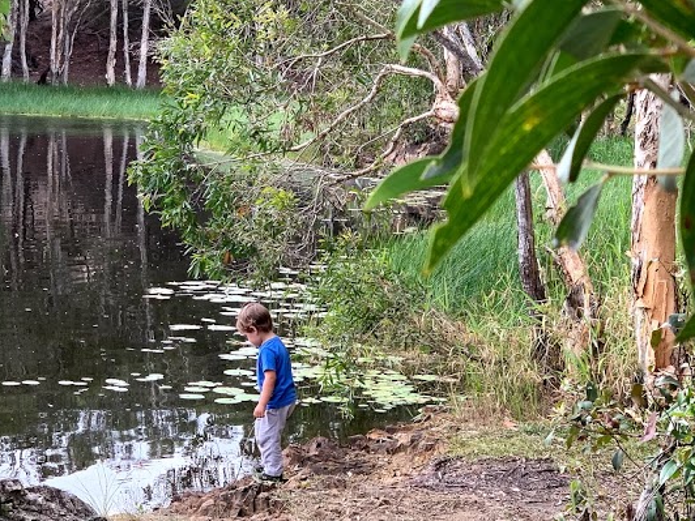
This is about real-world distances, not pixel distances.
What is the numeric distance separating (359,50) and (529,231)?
1.80 m

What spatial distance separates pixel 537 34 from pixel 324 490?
655 centimetres

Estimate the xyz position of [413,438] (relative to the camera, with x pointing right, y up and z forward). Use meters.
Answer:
(0.41, -1.12, 7.96)

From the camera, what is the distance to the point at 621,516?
4611mm

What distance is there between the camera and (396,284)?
9689 millimetres

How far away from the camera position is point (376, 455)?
780 centimetres

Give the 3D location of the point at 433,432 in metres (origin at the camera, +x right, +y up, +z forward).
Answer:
(0.54, -1.09, 8.01)

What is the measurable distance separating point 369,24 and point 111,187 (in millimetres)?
13301

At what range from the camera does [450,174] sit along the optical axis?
81cm

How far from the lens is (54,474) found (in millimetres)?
7629

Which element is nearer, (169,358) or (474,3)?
(474,3)

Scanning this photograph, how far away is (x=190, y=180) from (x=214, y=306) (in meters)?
2.93

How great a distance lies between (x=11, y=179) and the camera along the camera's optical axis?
21.9 meters

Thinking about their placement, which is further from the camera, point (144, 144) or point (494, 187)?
point (144, 144)

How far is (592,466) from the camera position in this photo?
22.0 feet

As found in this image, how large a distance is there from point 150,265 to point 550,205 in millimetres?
6925

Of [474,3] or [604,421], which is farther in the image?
[604,421]

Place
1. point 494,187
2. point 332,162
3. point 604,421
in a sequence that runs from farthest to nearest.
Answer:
point 332,162 → point 604,421 → point 494,187

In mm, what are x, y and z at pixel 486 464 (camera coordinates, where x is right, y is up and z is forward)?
(774, -1141, 7088)

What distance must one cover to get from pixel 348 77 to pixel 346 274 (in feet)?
4.70

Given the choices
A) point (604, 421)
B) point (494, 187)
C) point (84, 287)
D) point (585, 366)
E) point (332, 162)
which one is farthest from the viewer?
point (84, 287)

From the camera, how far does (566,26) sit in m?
0.60

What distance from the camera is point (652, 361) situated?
6.81 meters
